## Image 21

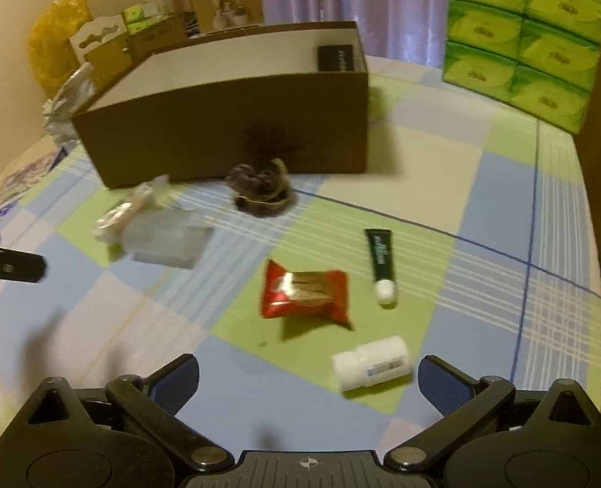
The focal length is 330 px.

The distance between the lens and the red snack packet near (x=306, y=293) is 23.1 cm.
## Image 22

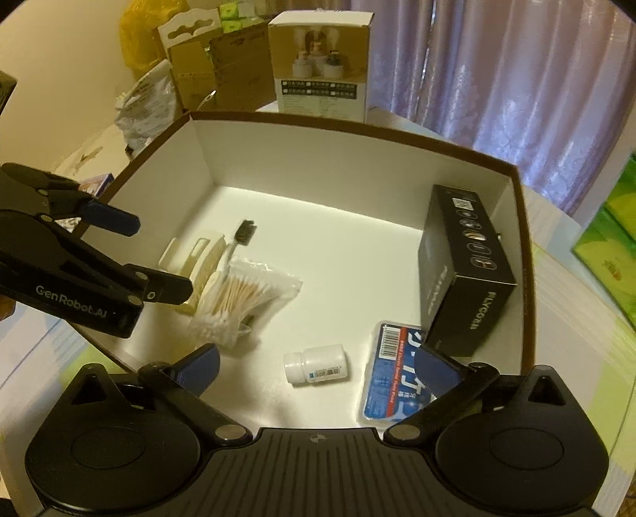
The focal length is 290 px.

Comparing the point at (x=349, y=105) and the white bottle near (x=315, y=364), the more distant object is the point at (x=349, y=105).
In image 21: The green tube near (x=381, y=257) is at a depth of 27.0 cm.
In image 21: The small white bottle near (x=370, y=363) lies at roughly 19.5 cm from the camera.
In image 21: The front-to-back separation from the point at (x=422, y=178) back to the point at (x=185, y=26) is 94.5 cm.
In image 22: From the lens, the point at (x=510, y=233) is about 19.4 cm away.
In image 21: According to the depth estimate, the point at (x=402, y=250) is 28.8 cm from the camera.
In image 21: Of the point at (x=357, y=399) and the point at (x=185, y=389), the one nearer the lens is the point at (x=185, y=389).
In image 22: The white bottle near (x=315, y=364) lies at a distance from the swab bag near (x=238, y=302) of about 8.8 cm.
